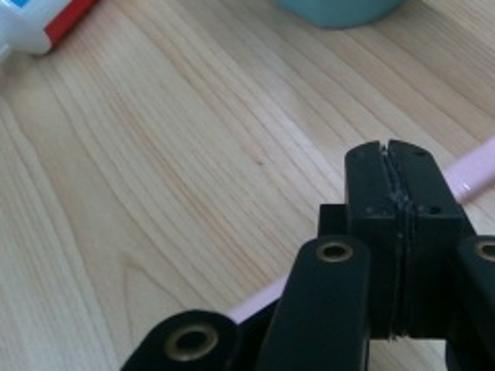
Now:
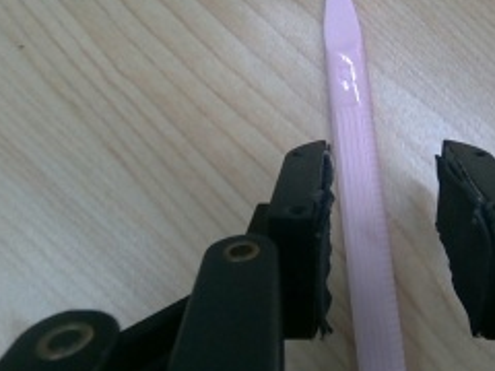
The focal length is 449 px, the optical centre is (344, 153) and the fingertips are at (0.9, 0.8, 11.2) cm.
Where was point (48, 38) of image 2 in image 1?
[286, 157]
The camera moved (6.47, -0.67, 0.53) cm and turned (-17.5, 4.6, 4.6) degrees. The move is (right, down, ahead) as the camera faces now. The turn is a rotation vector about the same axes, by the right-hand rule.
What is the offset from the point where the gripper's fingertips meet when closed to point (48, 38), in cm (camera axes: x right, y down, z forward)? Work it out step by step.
In image 1: (286, 157)
Lens distortion: small
With the camera's turn undone = (286, 157) rotated by (17.5, -4.6, -4.6) degrees = (240, 22)
Shift in x = 240 − 48 = 192 px
Pixels from centre = 240 − 344 = -104 px
Depth = (focal length × move right − pixels from centre × move ahead) ÷ shift = (449 × 6.47 − (-104) × 0.53) ÷ 192 = (2905.03 − (-55.12)) ÷ 192 = 2960.15 ÷ 192 = 15.4 cm
Right of the camera = (x − centre x) × depth ÷ focal length = (48 − 344) × 15.4 ÷ 449 = -10.2 cm
Down from the camera = (y − centre y) × depth ÷ focal length = (38 − 153) × 15.4 ÷ 449 = -3.9 cm
From the fingertips = (right, down, depth) − fingertips = (-10.2, -3.9, 15.4) − (0.9, 0.8, 11.2) = (-11.1, -4.7, 4.2) cm
If I closed now, would that point be between the fingertips? no
